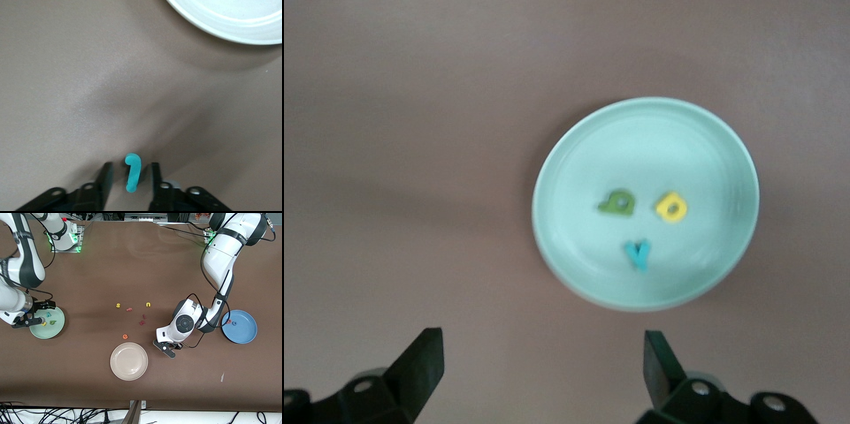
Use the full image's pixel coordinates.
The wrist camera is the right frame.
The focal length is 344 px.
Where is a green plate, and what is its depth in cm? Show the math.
Pixel: (699, 151)
Edge pixels: (531, 204), (758, 204)
Span in the image = 758 − 531 = 227 px
Real span ≈ 19.9 cm
Distance = focal length × real span ÷ span in the image = 344 × 19.9 ÷ 227 = 30.2 cm
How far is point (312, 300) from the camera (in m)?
0.39
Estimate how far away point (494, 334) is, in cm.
39.0
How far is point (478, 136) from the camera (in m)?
0.31
